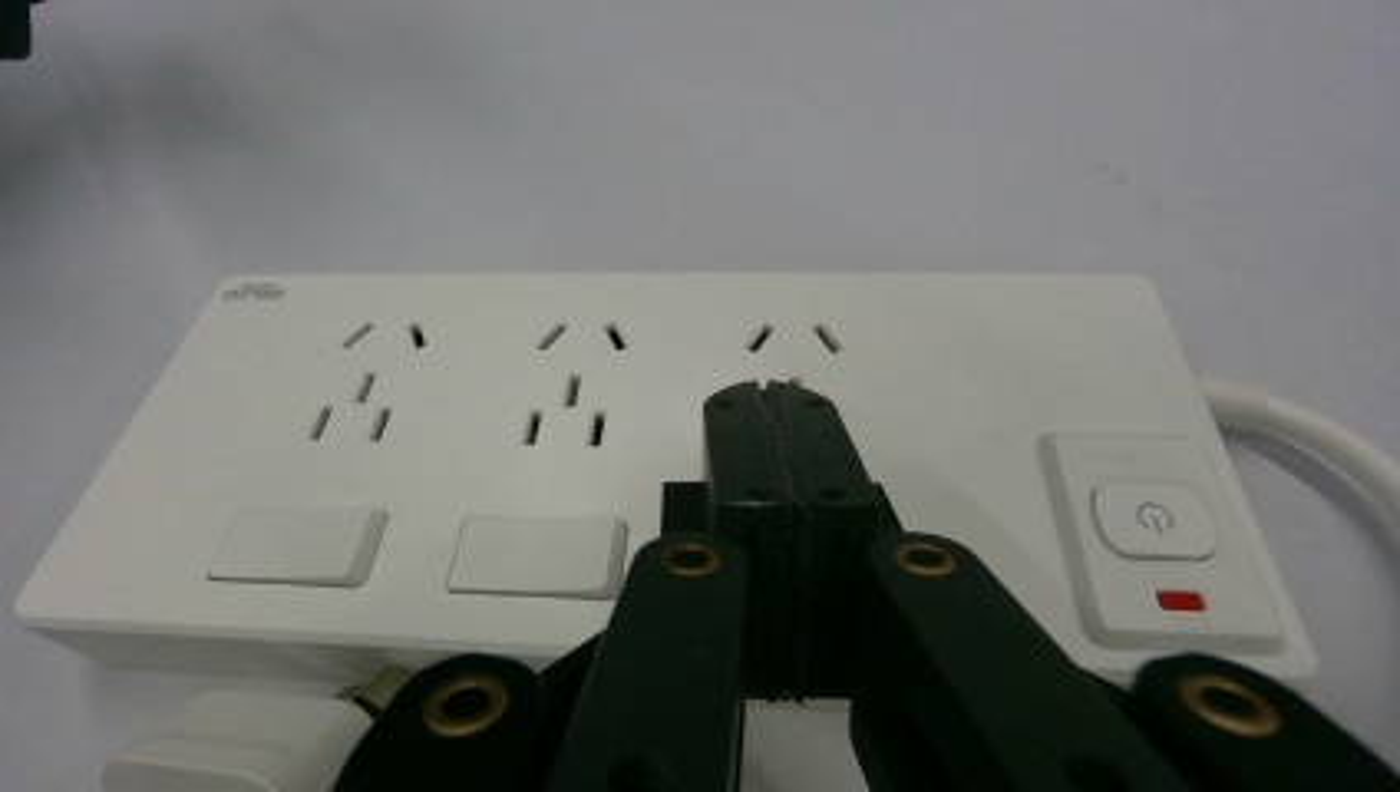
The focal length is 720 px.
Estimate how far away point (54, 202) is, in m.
0.232
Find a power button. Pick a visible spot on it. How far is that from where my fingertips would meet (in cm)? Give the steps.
Where the fingertips would meet: at (755, 437), depth ≈ 11.2 cm
Power button: at (1154, 523), depth ≈ 11.5 cm
Forward = object depth - fingertip depth = 11.5 - 11.2 = 0.3 cm
Right of the fingertips ≈ 6.5 cm
Down from the fingertips ≈ 1.4 cm
Total distance = sqrt(forward^2 + right^2 + down^2) = sqrt(0.3^2 + 6.5^2 + 1.4^2) = 6.7 cm
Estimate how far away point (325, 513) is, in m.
0.127
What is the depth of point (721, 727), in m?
0.051
